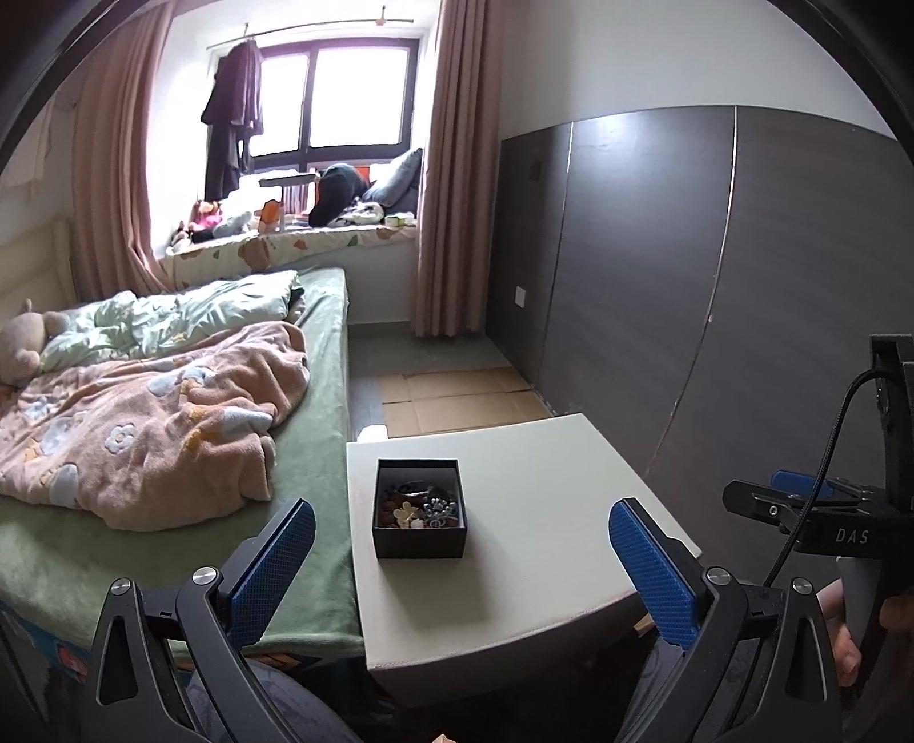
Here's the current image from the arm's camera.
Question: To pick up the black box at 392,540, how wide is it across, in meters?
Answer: That'd be about 0.109 m.

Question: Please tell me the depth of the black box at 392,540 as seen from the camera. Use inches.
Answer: Approximately 13.9 in.

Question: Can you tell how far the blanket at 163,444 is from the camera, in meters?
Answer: About 0.364 m.

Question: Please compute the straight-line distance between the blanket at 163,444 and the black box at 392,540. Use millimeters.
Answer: The distance is about 357 mm.

